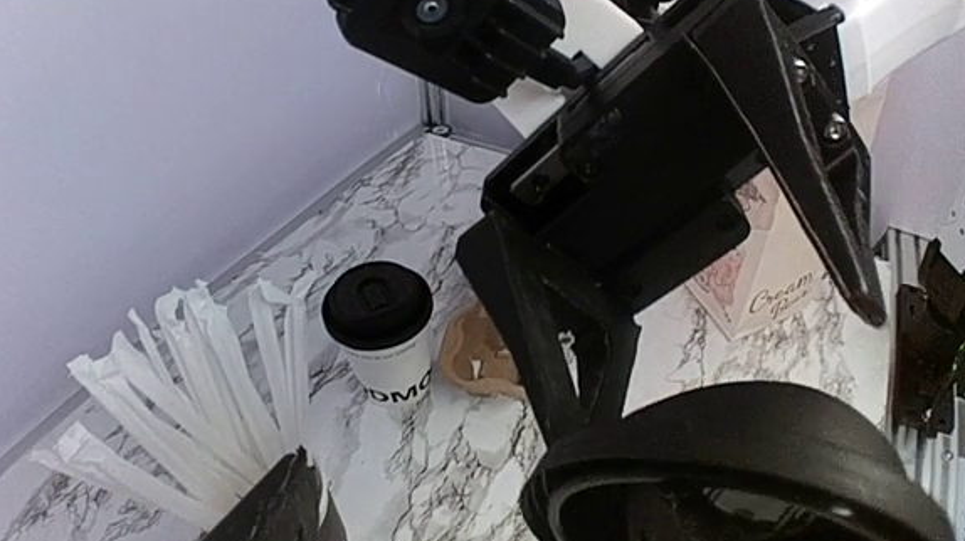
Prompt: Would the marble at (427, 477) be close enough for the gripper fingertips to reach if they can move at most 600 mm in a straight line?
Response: yes

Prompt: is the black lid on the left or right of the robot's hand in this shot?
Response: left

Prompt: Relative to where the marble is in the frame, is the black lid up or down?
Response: up

